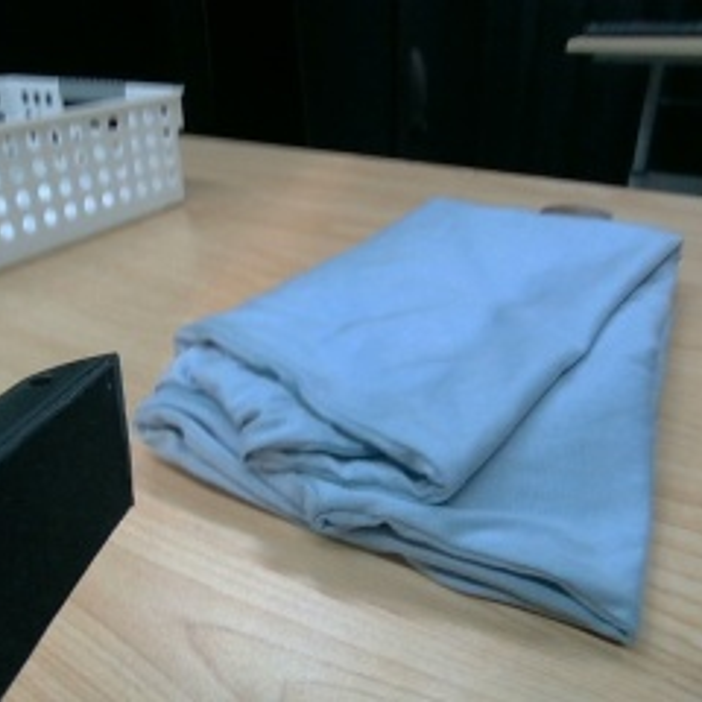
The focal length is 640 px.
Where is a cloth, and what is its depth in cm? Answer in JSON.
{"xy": [451, 375], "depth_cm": 20.9}
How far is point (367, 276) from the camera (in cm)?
29.0
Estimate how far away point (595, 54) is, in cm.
133.7
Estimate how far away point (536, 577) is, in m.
0.163
